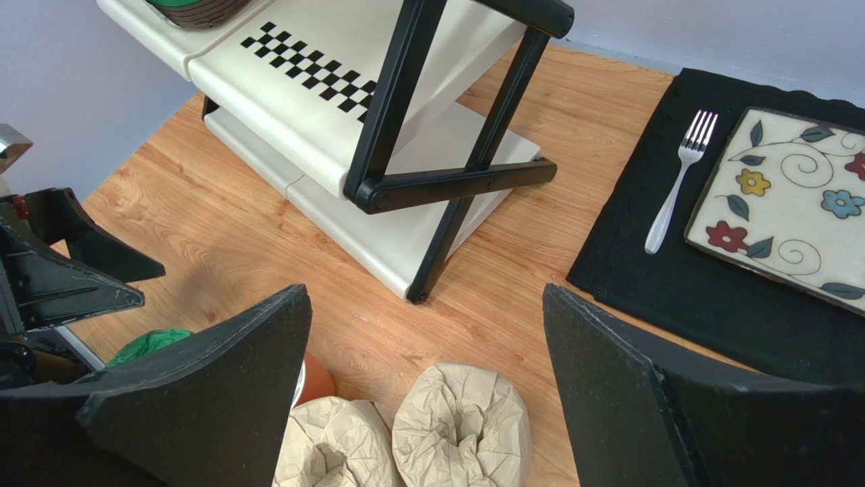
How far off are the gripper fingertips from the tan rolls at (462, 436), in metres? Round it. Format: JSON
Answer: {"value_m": 0.22}
